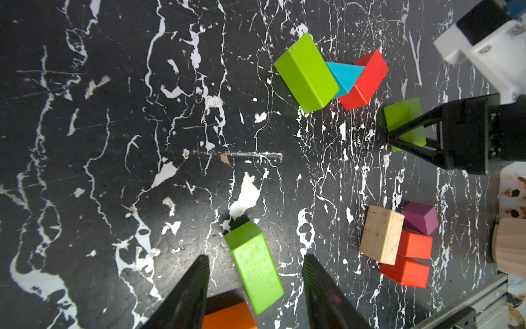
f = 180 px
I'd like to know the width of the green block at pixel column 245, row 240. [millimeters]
28 mm

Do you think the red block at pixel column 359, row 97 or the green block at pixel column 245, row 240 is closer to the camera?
the green block

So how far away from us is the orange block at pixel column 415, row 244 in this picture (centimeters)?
23.8 cm

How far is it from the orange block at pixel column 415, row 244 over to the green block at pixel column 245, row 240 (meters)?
0.236 m

